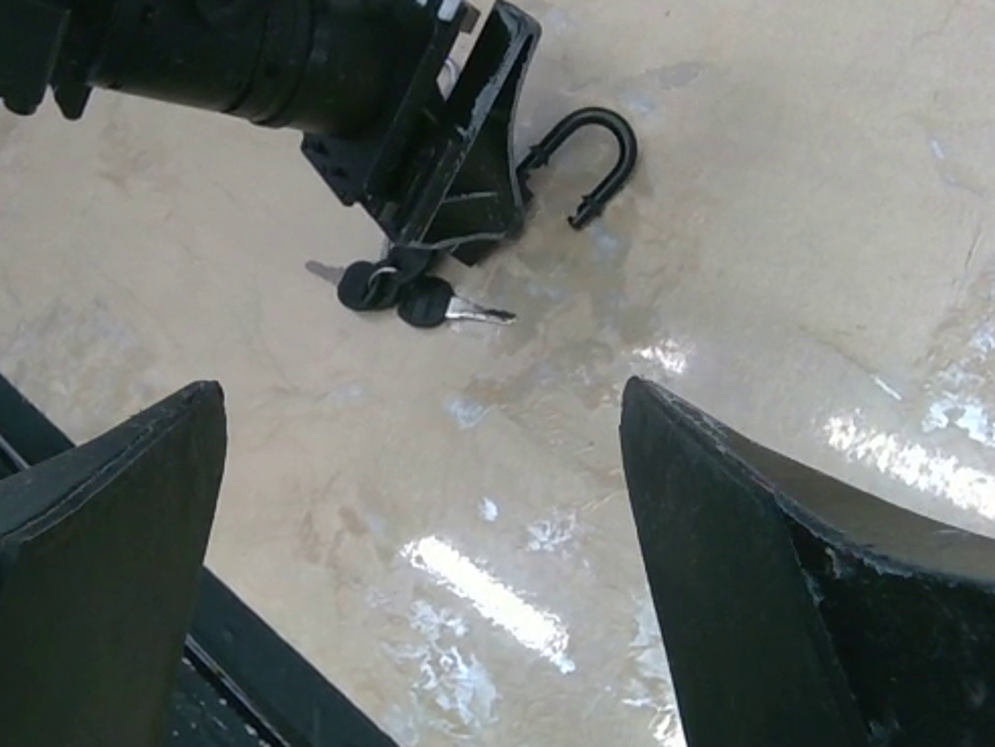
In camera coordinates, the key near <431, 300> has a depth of 40.0cm.
